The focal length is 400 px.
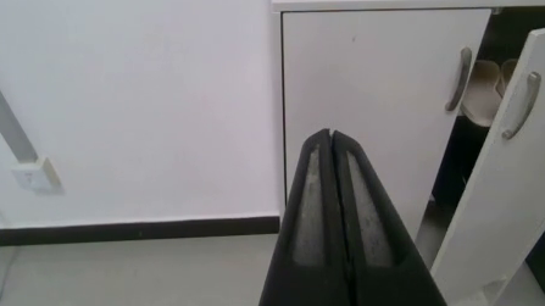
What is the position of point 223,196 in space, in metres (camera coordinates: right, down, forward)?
(-0.113, 0.103, 0.941)

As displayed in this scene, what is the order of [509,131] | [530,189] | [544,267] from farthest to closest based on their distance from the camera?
1. [544,267]
2. [530,189]
3. [509,131]

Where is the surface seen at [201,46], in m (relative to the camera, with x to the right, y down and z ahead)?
(-0.119, -0.180, 0.694)

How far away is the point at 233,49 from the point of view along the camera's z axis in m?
0.70

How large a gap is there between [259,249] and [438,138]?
59.5cm

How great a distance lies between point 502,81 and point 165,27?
1.775 feet

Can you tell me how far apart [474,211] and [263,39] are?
0.43 metres

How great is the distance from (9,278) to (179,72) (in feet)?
2.22

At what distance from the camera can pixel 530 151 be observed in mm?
491

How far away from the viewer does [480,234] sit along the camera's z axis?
0.61 meters

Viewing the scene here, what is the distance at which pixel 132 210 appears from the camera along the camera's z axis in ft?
3.17

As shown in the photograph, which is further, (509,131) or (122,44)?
(122,44)

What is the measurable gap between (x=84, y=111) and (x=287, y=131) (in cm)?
47.5

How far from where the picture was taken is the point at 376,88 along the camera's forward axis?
1.497ft

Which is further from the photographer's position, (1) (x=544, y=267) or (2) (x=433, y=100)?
(1) (x=544, y=267)

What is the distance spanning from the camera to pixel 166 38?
686 millimetres

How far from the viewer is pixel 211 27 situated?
26.45 inches

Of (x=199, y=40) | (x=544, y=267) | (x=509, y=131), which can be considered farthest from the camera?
(x=544, y=267)

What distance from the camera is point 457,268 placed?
67.7cm

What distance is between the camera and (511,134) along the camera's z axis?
45.2 centimetres

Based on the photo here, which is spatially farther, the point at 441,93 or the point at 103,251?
the point at 103,251

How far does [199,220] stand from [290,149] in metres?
0.55

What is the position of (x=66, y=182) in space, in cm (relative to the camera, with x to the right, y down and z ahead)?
(-44.8, 6.5, 89.9)
